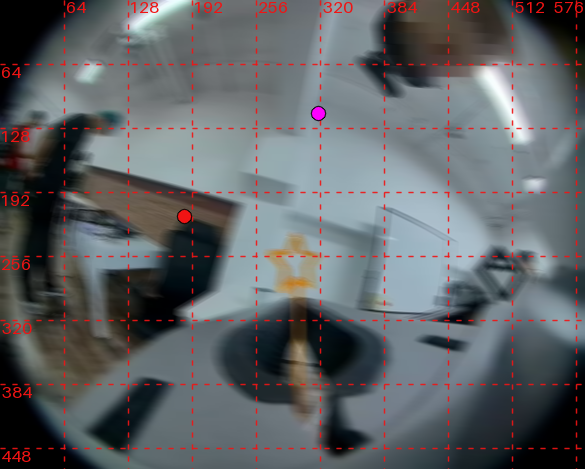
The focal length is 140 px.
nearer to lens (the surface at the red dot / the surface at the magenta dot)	The surface at the red dot
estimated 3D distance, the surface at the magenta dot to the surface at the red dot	1.95 metres
